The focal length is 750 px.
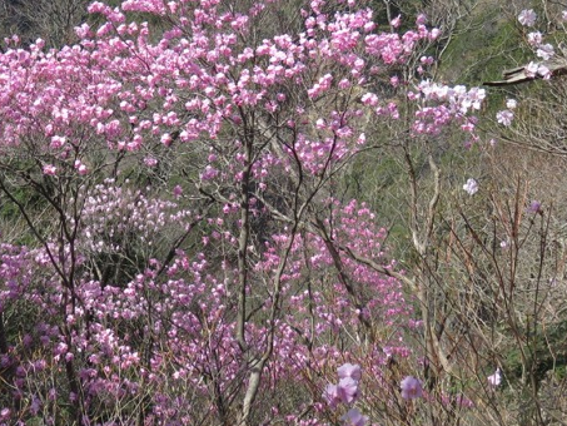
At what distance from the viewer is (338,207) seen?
11.2m

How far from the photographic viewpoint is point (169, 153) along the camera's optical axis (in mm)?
9119

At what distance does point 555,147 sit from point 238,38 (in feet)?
11.5

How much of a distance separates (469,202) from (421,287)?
14.2 feet

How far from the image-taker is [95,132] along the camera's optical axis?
23.1ft

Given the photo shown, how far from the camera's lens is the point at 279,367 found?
5.87 meters

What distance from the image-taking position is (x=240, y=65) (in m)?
7.45

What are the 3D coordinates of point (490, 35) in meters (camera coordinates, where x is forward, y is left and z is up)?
(22.36, -6.10, 5.27)

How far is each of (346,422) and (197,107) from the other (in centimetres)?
551

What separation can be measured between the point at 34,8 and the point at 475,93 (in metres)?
21.1

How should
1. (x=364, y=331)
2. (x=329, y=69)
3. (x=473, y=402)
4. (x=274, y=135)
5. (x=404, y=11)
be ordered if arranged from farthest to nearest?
(x=404, y=11) → (x=329, y=69) → (x=274, y=135) → (x=364, y=331) → (x=473, y=402)

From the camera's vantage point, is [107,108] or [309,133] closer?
[107,108]

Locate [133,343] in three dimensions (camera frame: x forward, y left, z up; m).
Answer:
(7.62, 1.53, -1.33)

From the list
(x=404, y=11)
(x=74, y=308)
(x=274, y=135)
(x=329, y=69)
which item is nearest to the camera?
(x=74, y=308)

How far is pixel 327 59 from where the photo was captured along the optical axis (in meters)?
7.52

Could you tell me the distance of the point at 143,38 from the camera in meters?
8.43

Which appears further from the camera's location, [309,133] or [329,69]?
[309,133]

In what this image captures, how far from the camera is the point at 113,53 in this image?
26.5 feet

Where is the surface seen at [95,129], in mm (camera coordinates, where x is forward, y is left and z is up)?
(7028, 1806, 799)

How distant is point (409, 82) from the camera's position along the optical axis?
649cm

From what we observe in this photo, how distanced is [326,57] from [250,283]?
335 centimetres

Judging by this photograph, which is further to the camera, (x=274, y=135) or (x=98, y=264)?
(x=98, y=264)

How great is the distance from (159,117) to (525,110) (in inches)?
329
